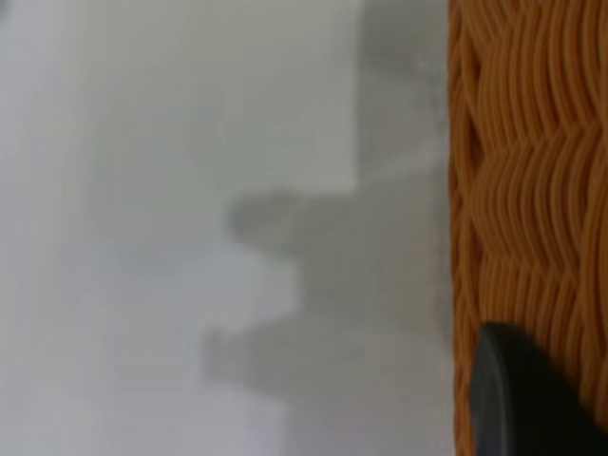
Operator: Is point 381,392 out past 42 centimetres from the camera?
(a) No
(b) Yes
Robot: (a) No
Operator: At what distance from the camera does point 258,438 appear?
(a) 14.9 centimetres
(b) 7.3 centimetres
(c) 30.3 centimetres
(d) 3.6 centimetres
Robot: (c) 30.3 centimetres
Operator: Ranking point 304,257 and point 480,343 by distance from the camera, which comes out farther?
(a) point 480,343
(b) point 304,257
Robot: (b) point 304,257
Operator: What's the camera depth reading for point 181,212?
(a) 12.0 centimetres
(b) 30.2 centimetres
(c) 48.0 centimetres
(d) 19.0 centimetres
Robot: (b) 30.2 centimetres
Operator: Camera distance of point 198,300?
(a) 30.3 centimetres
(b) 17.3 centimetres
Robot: (a) 30.3 centimetres
